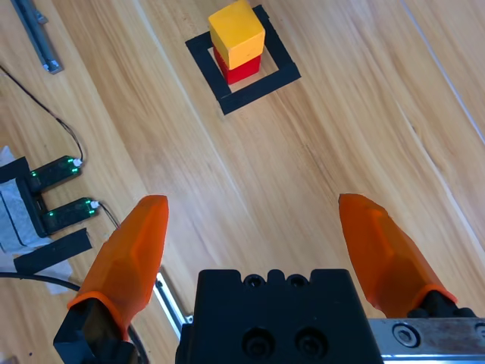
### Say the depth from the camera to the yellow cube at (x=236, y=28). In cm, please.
27.2 cm.

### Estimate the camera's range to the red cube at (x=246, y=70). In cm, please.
32.9 cm.

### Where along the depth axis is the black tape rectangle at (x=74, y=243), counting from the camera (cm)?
33.5 cm.

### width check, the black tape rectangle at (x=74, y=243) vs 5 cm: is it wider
Nope.

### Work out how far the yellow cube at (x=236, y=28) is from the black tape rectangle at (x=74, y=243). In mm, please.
287 mm.

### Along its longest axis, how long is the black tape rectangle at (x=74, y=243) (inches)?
3.5 in.

